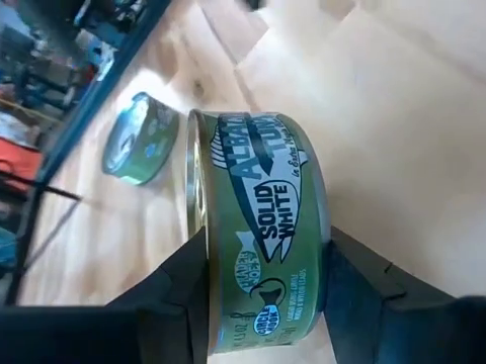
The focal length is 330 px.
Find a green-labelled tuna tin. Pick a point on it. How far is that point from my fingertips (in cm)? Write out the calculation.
Where the fingertips would meet: at (266, 242), depth ≈ 11.0 cm
Green-labelled tuna tin: at (143, 135), depth ≈ 27.8 cm
Ahead = object depth - fingertip depth = 27.8 - 11.0 = 16.8 cm
Right of the fingertips ≈ -8.9 cm
Down from the fingertips ≈ -6.1 cm
Straight-line distance = √(ahead² + right² + down²) = √(16.8² + (-8.9)² + (-6.1)²) = 20.0 cm
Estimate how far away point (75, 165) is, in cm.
55.3
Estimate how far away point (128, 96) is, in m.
0.470
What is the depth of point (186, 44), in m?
0.367
